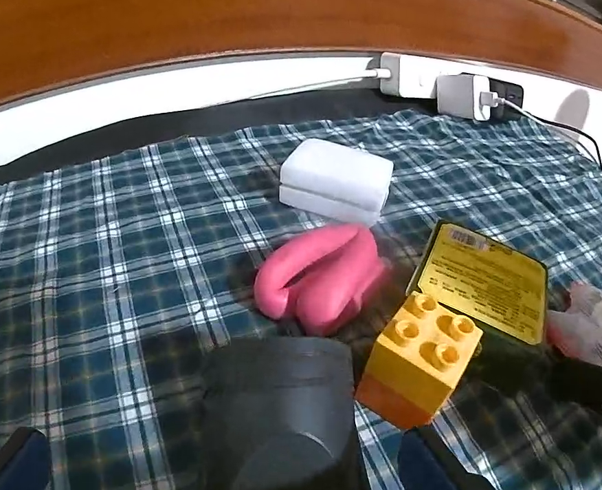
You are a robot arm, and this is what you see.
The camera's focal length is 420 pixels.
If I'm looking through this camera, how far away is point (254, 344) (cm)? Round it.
11
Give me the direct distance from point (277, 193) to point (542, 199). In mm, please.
217
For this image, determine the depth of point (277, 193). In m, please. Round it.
0.27
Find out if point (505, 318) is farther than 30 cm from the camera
No.
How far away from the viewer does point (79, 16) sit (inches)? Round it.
10
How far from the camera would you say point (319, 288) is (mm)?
171
